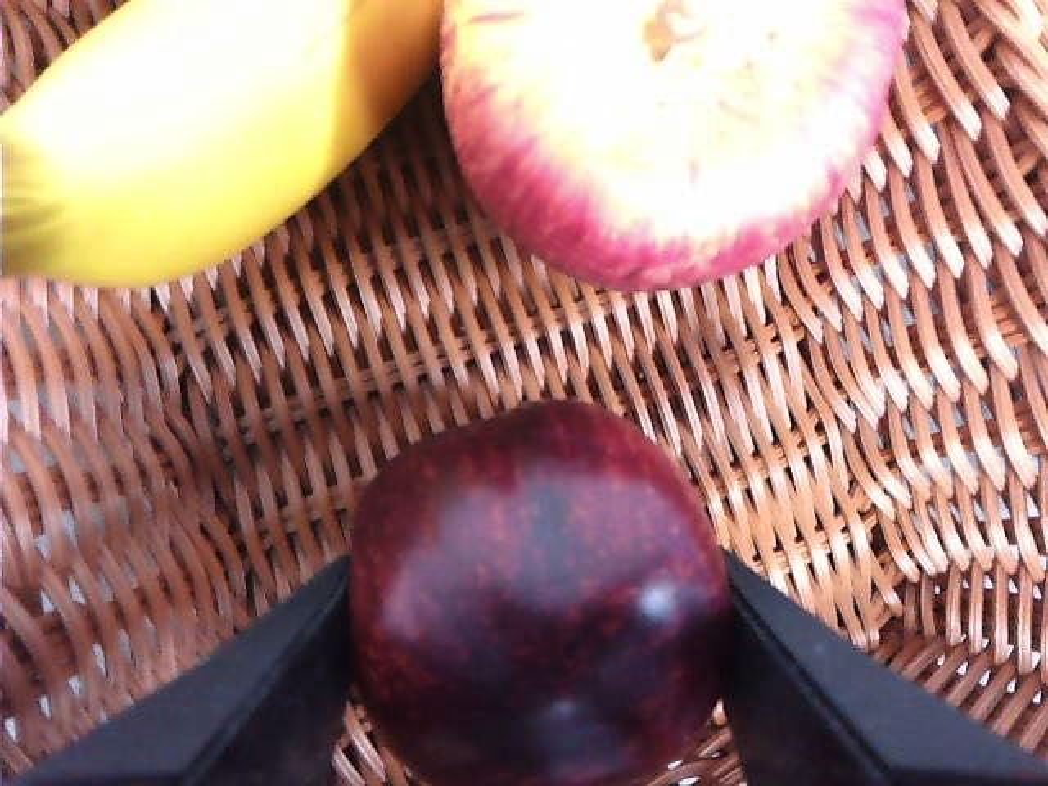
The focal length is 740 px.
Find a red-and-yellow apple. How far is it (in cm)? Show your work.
Pixel: (672, 133)
Edge pixels: (454, 144), (871, 144)
Span in pixels = 871 − 454 = 417 px
Actual span ≈ 6.0 cm
Distance = focal length × actual span ÷ span in pixels = 740 × 6.0 ÷ 417 = 10.6 cm
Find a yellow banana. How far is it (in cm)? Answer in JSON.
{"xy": [182, 133], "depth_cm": 10.4}
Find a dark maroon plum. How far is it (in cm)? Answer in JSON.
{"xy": [541, 608], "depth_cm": 9.1}
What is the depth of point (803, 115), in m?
0.100
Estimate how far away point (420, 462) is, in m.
0.106
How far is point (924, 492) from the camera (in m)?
0.153
